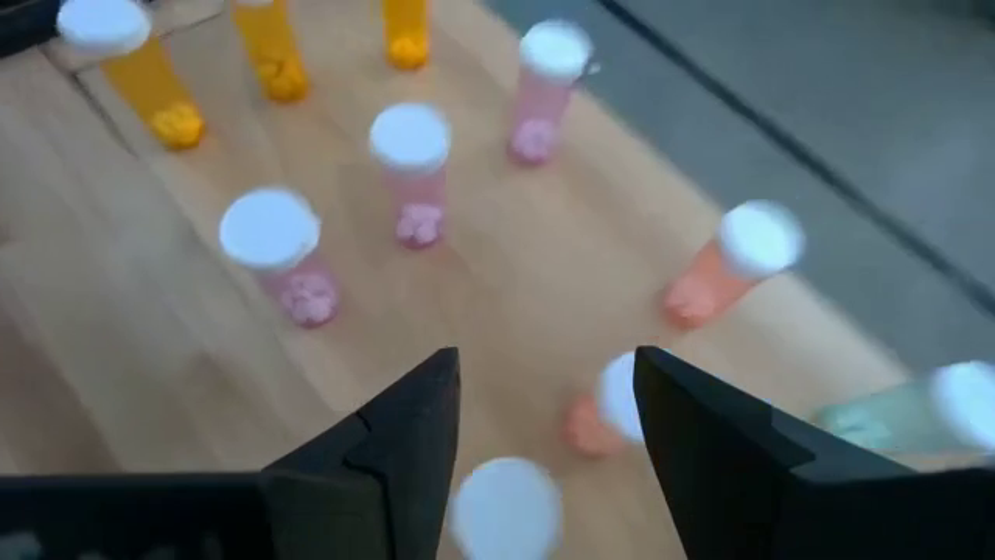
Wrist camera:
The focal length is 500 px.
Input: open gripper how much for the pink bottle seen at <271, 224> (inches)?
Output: 1.0
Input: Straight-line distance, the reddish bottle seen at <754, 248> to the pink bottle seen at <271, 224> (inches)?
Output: 6.0
